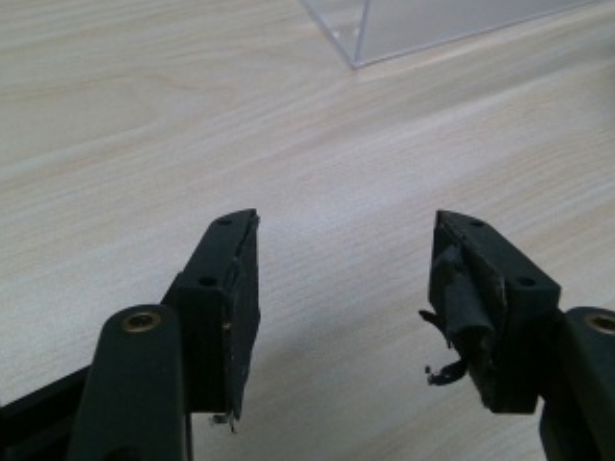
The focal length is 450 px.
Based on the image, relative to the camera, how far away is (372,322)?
139 mm

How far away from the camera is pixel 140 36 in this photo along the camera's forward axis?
0.646 ft

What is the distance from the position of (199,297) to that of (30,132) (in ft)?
0.447

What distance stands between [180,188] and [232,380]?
0.315ft

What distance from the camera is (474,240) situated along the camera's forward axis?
86 millimetres

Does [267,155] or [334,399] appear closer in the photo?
[334,399]

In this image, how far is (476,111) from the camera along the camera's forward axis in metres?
0.186

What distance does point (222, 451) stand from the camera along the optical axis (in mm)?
119

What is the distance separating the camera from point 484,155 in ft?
0.573

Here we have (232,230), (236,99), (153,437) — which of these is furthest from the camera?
(236,99)

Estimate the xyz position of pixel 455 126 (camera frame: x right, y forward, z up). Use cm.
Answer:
(6.0, 18.1, 4.2)

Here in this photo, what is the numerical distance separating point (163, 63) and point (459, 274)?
0.157 m

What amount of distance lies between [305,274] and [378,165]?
0.052m

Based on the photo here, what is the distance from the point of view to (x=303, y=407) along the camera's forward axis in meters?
0.125

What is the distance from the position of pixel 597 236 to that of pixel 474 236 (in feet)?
0.328

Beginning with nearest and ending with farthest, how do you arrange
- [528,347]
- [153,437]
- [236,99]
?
[153,437] < [528,347] < [236,99]

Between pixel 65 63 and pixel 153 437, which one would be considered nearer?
pixel 153 437

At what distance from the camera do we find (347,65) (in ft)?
0.640

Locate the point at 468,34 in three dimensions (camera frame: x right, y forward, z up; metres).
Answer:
(0.075, 0.208, 0.091)

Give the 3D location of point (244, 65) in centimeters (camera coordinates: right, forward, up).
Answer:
(-2.7, 19.1, 7.0)

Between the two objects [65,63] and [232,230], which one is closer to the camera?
[232,230]

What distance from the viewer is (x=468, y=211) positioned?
16.1cm

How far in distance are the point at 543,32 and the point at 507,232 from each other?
0.392 feet
